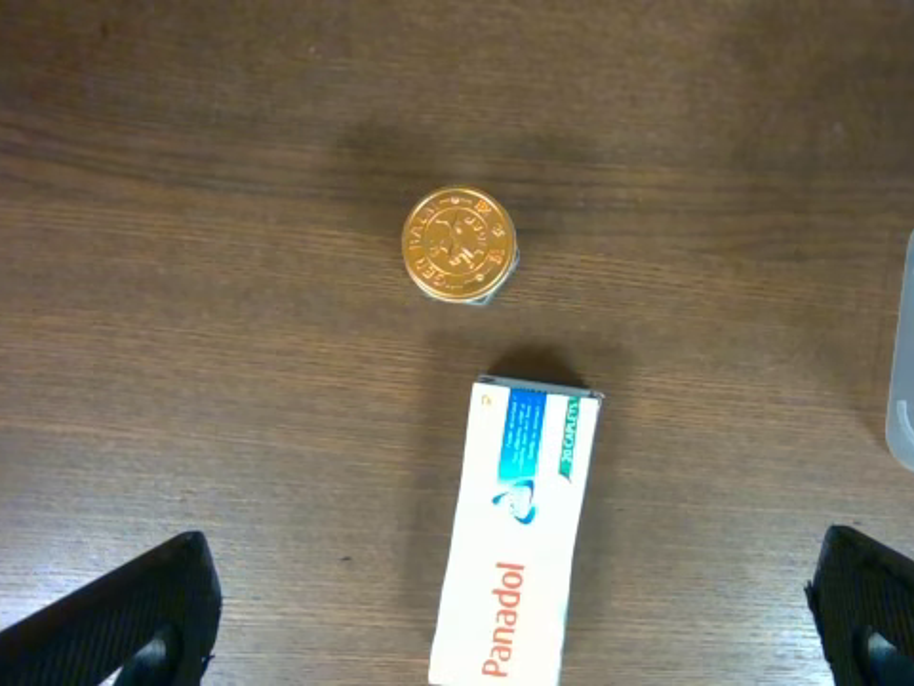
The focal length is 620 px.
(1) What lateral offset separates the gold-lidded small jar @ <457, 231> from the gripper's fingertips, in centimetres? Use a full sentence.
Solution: The sideways correction needed to align the end effector with the gold-lidded small jar @ <457, 231> is 2.2 centimetres to the left.
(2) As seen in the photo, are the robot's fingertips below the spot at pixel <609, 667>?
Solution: No.
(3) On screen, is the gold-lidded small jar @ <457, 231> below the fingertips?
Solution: No.
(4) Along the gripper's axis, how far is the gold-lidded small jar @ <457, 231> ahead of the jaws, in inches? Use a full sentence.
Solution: The fingertips would draw level with the gold-lidded small jar @ <457, 231> after a forward move of 5.4 inches.
